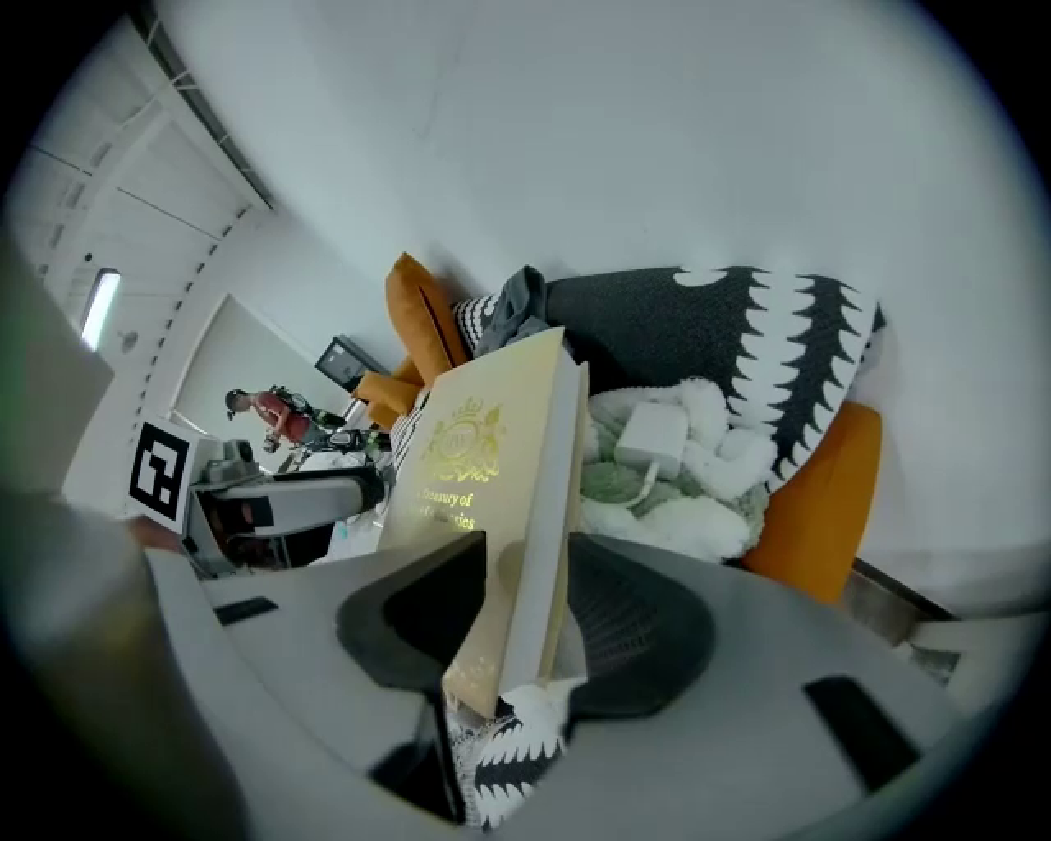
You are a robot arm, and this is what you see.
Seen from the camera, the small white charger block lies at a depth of 178mm.
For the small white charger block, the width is 46mm.
